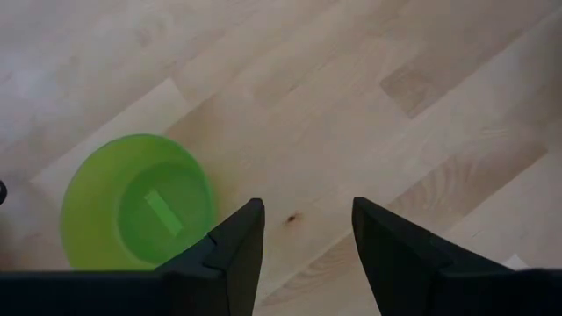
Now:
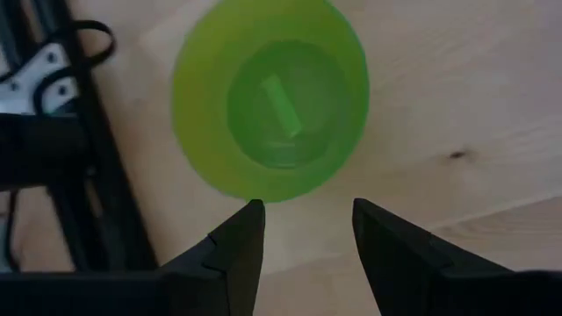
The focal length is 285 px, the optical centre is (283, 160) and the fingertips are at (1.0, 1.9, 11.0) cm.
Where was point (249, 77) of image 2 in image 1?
[133, 195]
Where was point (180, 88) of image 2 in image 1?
[69, 218]
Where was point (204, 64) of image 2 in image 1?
[90, 194]
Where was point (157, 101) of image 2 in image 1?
[52, 231]
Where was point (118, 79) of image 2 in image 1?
[7, 220]
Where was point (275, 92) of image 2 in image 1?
[155, 203]
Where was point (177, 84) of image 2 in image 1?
[67, 216]
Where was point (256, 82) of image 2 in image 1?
[139, 198]
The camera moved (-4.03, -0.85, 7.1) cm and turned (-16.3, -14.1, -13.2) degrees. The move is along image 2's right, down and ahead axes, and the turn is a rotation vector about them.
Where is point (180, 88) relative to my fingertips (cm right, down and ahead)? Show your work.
In image 1: (69, 218)
Lens distortion: small, but there's too little parallax to triangulate reliably
Estimated depth ≈ 17.5 cm
Right of the camera = (x - centre x) × depth / focal length = (180 - 283) × 17.5 / 285 = -6.3 cm
Down from the camera = (y - centre y) × depth / focal length = (88 - 160) × 17.5 / 285 = -4.4 cm
Offset = (right, down, depth) - fingertips = (-6.3, -4.4, 17.5) - (1.0, 1.9, 11.0) = (-7.3, -6.3, 6.5) cm
Between the fingers? no
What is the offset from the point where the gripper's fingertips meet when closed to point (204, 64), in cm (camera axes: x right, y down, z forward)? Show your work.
In image 1: (90, 194)
Lens distortion: small, but there's too little parallax to triangulate reliably
Estimated depth ≈ 18.2 cm
Right of the camera = (x - centre x) × depth / focal length = (204 - 283) × 18.2 / 285 = -5.0 cm
Down from the camera = (y - centre y) × depth / focal length = (64 - 160) × 18.2 / 285 = -6.1 cm
Offset = (right, down, depth) - fingertips = (-5.0, -6.1, 18.2) - (1.0, 1.9, 11.0) = (-6.0, -8.0, 7.2) cm
Between the fingers? no
